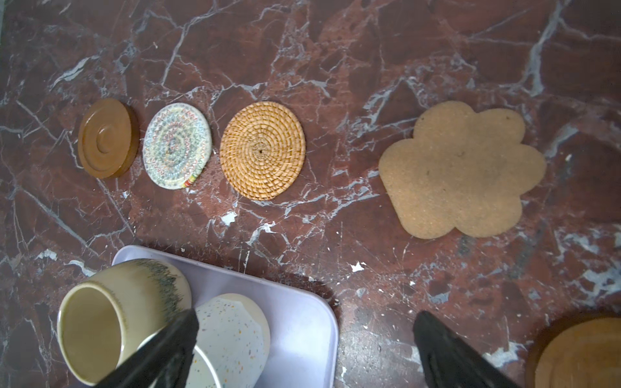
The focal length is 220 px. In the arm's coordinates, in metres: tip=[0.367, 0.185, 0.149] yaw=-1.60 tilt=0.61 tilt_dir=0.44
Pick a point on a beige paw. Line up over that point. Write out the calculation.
Beige paw: at (463, 168)
Where the gripper would land: (340, 256)
Error right in the image ≈ 0.111 m
Error up in the image ≈ 0.079 m
Image right, in the arm's axes = (cos(yaw), sin(yaw)) = (cos(-1.60), sin(-1.60)) = (-0.029, -1.000)
Image up, in the arm's axes = (-sin(yaw), cos(yaw)) = (1.000, -0.029)
Move = error right · image right + error up · image up = 0.111 · (-0.029, -1.000) + 0.079 · (1.000, -0.029) = (0.076, -0.113) m
New position = tip + move = (0.367, 0.185) + (0.076, -0.113) = (0.443, 0.072) m
Length of the move = √(0.076² + (-0.113)²) = 0.136 m
Already lined up (within 0.02 m)? 0.136 ≥ 0.02, so no
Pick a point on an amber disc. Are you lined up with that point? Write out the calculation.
Amber disc: at (109, 138)
Where the gripper would land: (340, 256)
Error right in the image ≈ -0.329 m
Error up in the image ≈ 0.144 m
Image right, in the arm's axes = (cos(yaw), sin(yaw)) = (cos(-1.60), sin(-1.60)) = (-0.029, -1.000)
Image up, in the arm's axes = (-sin(yaw), cos(yaw)) = (1.000, -0.029)
Move = error right · image right + error up · image up = -0.329 · (-0.029, -1.000) + 0.144 · (1.000, -0.029) = (0.154, 0.325) m
New position = tip + move = (0.367, 0.185) + (0.154, 0.325) = (0.521, 0.510) m
Length of the move = √(0.154² + 0.325²) = 0.360 m
Lined up (within 0.02 m)? 0.360 ≥ 0.02, so no
